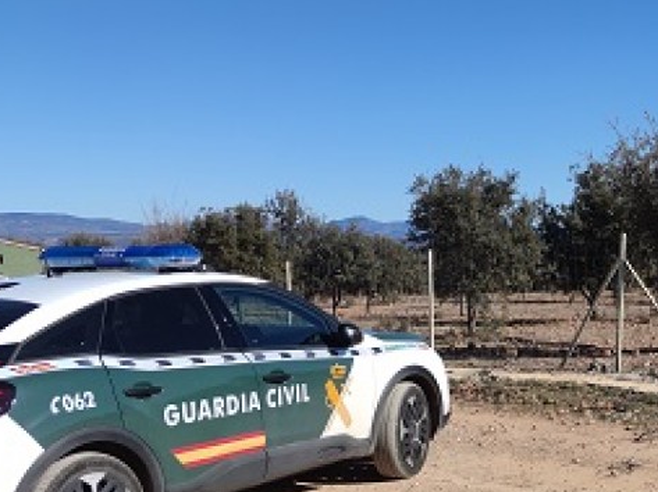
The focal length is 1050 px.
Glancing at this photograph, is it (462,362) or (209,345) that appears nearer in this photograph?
(209,345)

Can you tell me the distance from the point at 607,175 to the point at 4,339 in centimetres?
2077

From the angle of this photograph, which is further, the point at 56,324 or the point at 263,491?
the point at 263,491

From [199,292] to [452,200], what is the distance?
20.9 m

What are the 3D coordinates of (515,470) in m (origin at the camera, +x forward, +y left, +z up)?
(7.78, -1.41, -1.71)

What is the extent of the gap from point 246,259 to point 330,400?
65.5 ft

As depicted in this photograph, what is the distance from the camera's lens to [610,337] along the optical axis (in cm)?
2475

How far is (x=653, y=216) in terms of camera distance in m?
19.1

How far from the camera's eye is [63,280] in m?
6.19

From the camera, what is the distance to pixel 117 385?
5.56 m

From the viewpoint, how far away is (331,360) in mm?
6873

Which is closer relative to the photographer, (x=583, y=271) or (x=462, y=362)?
(x=462, y=362)

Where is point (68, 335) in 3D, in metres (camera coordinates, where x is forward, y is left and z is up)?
(5.55, 1.30, -0.47)

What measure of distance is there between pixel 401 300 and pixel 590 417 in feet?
149

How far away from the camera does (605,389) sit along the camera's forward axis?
11.9 m

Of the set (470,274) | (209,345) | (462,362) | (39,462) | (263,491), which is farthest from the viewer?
(470,274)

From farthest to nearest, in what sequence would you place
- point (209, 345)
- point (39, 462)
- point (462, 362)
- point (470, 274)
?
point (470, 274) > point (462, 362) > point (209, 345) > point (39, 462)

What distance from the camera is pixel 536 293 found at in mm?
62424

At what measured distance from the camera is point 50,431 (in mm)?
5199

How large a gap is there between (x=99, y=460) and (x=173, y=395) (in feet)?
1.84

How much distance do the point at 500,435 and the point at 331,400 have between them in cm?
302

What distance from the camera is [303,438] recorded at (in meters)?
6.55

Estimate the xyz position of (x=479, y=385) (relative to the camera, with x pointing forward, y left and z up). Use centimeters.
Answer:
(1275, -185, -172)
